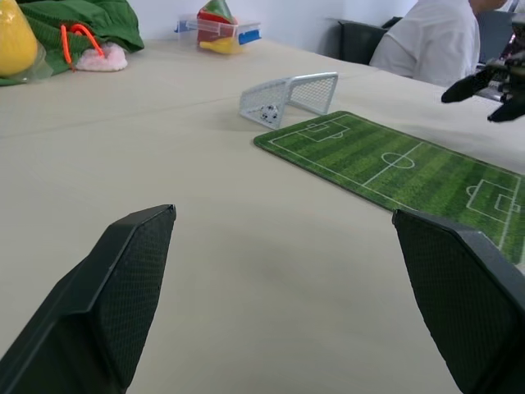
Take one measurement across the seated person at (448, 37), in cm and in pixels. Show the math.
Real size ≈ 28.4 cm
Endpoints: (404, 17), (479, 51)
Size in pixels = sqrt((479 - 404)^2 + (51 - 17)^2) = 82 px
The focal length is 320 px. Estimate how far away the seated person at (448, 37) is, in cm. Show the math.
Distance = focal length * real size / size in pixels = 320 * 28.4 / 82 = 110.8 cm
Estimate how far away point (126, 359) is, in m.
0.067
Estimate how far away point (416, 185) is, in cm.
28.6
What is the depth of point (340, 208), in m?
0.244
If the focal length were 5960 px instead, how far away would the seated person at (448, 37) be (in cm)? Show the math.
Distance = focal length * real size / size in pixels = 5960 * 28.4 / 82 = 2064.2 cm
